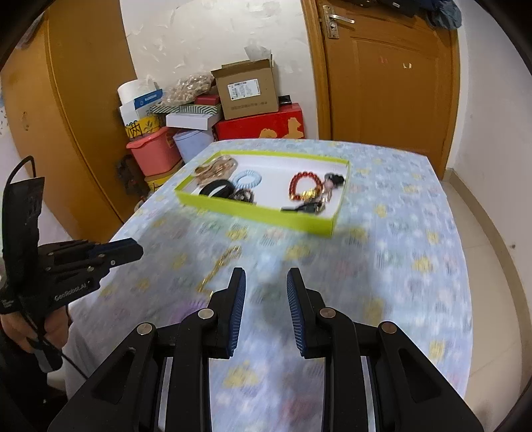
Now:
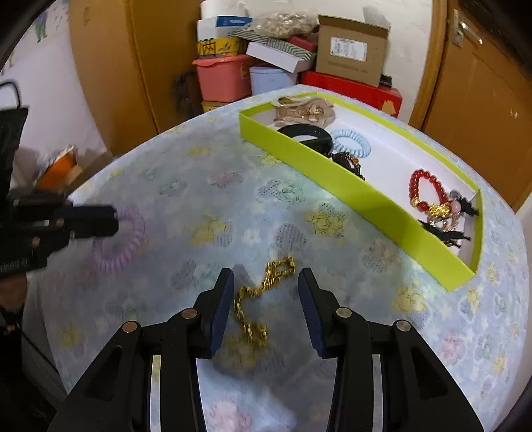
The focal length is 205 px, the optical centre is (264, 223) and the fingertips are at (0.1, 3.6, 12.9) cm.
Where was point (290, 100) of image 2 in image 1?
[202, 167]
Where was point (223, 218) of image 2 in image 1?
[184, 252]
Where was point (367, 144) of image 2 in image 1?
[258, 175]
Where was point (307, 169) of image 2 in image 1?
[221, 209]
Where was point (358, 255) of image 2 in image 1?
[256, 242]
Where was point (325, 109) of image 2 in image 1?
[225, 163]
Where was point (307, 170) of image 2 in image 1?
[221, 210]
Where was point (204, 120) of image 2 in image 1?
[154, 200]
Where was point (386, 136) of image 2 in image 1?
[271, 161]
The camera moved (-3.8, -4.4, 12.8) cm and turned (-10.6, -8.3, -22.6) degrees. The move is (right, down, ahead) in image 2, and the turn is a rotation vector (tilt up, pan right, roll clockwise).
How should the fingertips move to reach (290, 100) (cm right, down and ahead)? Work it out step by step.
Match in image 1: (202, 167)
Lens distortion: too large to triangulate
Estimated depth ≈ 23.1 cm
Right of the camera ≈ 3.4 cm
Down from the camera ≈ -15.9 cm
From the fingertips = (right, down, depth) - fingertips = (3.4, -15.9, 23.1) - (0.1, 3.6, 12.9) = (3.3, -19.5, 10.2) cm
Would closing now pinch that exact spot? no
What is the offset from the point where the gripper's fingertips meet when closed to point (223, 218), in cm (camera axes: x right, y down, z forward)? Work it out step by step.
Match in image 1: (184, 252)
Lens distortion: small
Corrected for the turn = (184, 252) rotated by (10.6, 8.3, 22.6) degrees = (218, 188)
Disparity in y = 188 - 218 = -30 px
Pixels from centre = 188 - 223 = -35 px
Depth = (focal length × move down - pixels from centre × move ahead) / disparity = (205 × (-4.4) - (-35) × 12.8) / (-30) = (-902 - (-448)) / (-30) = -454 / (-30) = 15.1 cm
Right of the camera = (x - centre x) × depth / focal length = (223 - 264) × 15.1 / 205 = -3.0 cm
Down from the camera = (y - centre y) × depth / focal length = (218 - 223) × 15.1 / 205 = -0.4 cm
From the fingertips = (right, down, depth) - fingertips = (-3.0, -0.4, 15.1) - (0.1, 3.6, 12.9) = (-3.1, -4.0, 2.2) cm
Would closing now pinch that exact spot? no
